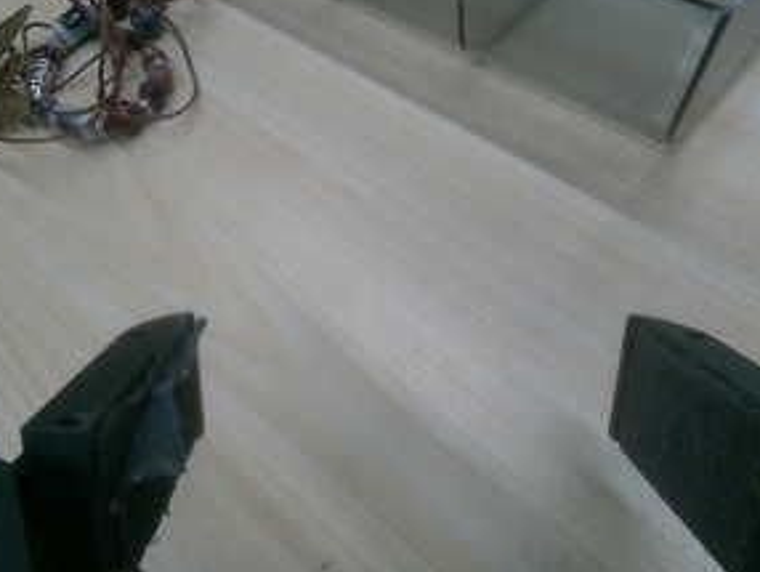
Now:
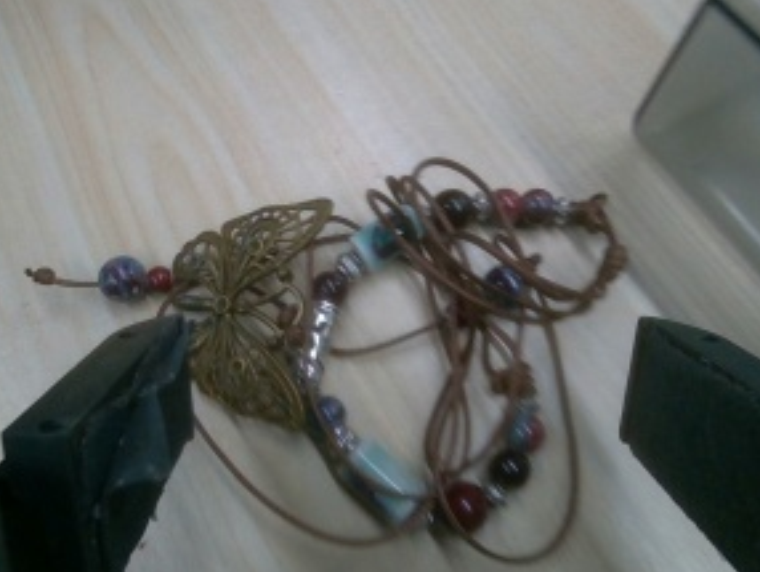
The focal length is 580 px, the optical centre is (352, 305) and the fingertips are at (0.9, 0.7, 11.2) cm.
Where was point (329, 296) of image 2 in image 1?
[43, 57]
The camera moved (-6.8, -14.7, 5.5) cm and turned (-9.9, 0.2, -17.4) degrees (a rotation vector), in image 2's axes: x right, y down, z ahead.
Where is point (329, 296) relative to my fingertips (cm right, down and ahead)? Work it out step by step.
Match in image 1: (43, 57)
Lens distortion: small
With the camera's turn undone = (43, 57) rotated by (9.9, -0.2, 17.4) degrees = (120, -167)
Parallax in y = -167 - 296 = -463 px
Pixels from centre = -167 - 305 = -472 px
Depth = (focal length · move down - pixels from centre · move ahead) / parallax = (580 · (-14.7) - (-472) · 5.5) / (-463) = (-8526 - (-2596)) / (-463) = -5930 / (-463) = 12.8 cm
Right of the camera = (x - centre x) · depth / focal length = (329 - 352) · 12.8 / 580 = -0.5 cm
Down from the camera = (y - centre y) · depth / focal length = (296 - 305) · 12.8 / 580 = -0.2 cm
From the fingertips = (right, down, depth) - fingertips = (-0.5, -0.2, 12.8) - (0.9, 0.7, 11.2) = (-1.4, -0.9, 1.6) cm
Between the fingers? no
